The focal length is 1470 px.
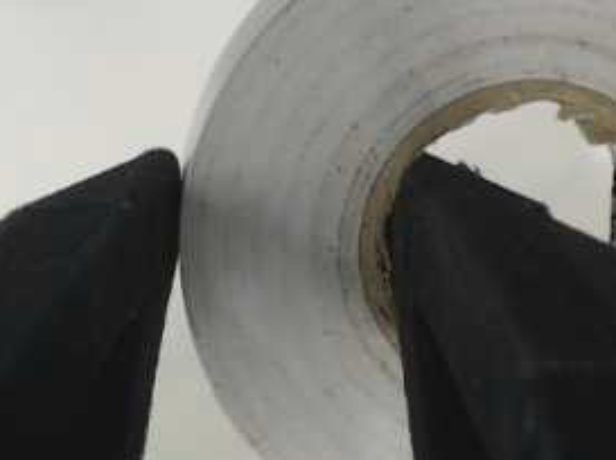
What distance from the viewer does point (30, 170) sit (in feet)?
0.99

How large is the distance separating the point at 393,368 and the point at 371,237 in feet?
0.05

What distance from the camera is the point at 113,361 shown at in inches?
5.23

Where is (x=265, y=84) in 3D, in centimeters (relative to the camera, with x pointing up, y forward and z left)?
(1.5, 14.6, 0.4)

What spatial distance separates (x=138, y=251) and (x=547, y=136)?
1.71 inches

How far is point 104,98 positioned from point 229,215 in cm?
15.8

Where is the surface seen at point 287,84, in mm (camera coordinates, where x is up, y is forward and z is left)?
(15, 146, 2)

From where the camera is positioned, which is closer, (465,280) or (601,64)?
(465,280)

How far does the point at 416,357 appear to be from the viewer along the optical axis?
13.4 cm

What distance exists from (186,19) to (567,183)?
0.535ft

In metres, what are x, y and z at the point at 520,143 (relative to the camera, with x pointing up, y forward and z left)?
(0.009, 0.150, -0.022)

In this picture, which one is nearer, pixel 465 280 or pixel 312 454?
pixel 465 280

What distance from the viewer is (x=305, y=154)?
0.484ft

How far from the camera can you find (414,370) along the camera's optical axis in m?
0.14

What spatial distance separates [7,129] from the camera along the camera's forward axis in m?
0.30

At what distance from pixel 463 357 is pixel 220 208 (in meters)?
0.04

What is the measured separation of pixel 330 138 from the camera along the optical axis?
147 millimetres

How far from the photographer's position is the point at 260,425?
155 millimetres

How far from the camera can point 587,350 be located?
0.10m
